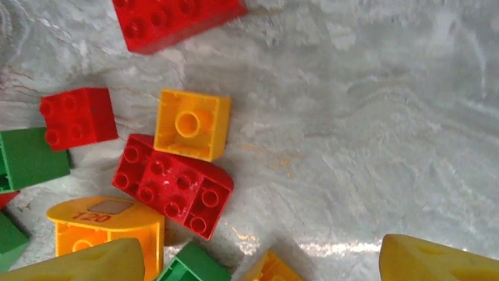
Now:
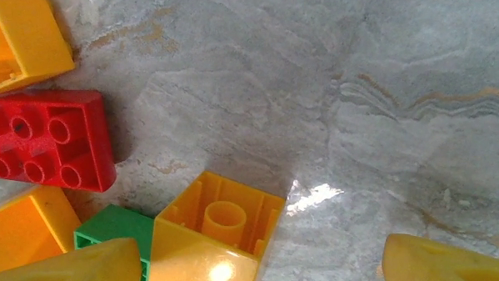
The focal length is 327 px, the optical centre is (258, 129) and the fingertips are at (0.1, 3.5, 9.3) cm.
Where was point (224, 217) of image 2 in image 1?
out of view
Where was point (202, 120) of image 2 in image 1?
[284, 221]
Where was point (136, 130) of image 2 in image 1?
[236, 205]
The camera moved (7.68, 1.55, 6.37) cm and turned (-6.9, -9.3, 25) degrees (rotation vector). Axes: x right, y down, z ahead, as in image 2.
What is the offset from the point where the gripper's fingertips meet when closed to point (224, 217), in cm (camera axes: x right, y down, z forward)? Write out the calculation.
Same point in image 1: out of view, so can't triangulate
Estimated depth ≈ 10.2 cm
Right of the camera = (x - centre x) * depth / focal length = (224 - 258) * 10.2 / 327 = -1.1 cm
Down from the camera = (y - centre y) * depth / focal length = (217 - 129) * 10.2 / 327 = 2.7 cm
Offset = (right, down, depth) - fingertips = (-1.1, 2.7, 10.2) - (0.1, 3.5, 9.3) = (-1.2, -0.8, 0.9) cm
Is that point where the fingertips would close? maybe
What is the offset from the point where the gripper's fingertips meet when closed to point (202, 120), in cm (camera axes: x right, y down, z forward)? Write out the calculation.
Same point in image 1: (284, 221)
Lens distortion: small
With the camera's turn undone = (284, 221) rotated by (6.9, 9.3, -25) degrees = (365, 152)
Shift in x = 365 - 202 = 163 px
Pixels from centre = 365 - 258 = 107 px
Depth = (focal length * move right - pixels from centre * move ahead) / shift = (327 * 7.68 - 107 * 6.37) / 163 = (2511.36 - 681.59) / 163 = 1829.77 / 163 = 11.2 cm
Right of the camera = (x - centre x) * depth / focal length = (202 - 258) * 11.2 / 327 = -1.9 cm
Down from the camera = (y - centre y) * depth / focal length = (120 - 129) * 11.2 / 327 = -0.3 cm
Offset = (right, down, depth) - fingertips = (-1.9, -0.3, 11.2) - (0.1, 3.5, 9.3) = (-2.0, -3.8, 1.9) cm
Is that point where the fingertips would close? no
